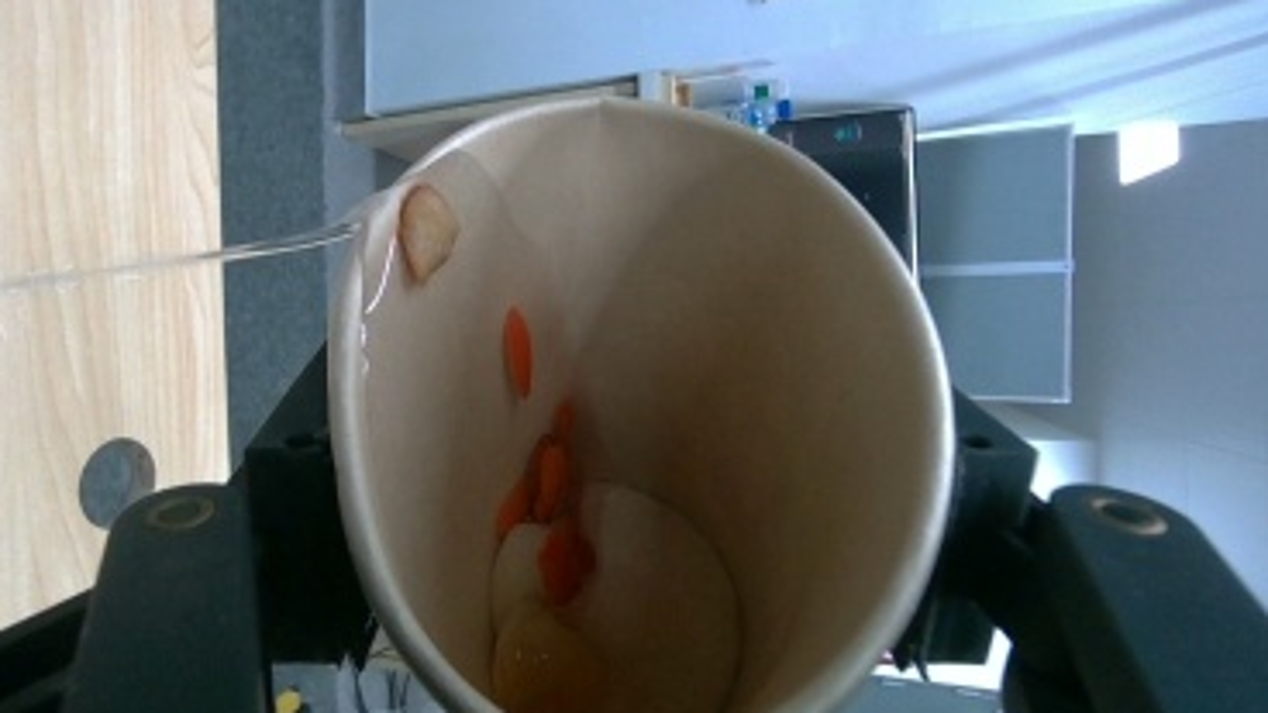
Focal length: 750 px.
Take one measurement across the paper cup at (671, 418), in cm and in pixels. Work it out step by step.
True span ≈ 6.1 cm
Edges: (329, 418), (952, 418)
Span in pixels = 952 − 329 = 623 px
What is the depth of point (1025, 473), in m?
0.07
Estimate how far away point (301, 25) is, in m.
1.53
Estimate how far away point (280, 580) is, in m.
0.08
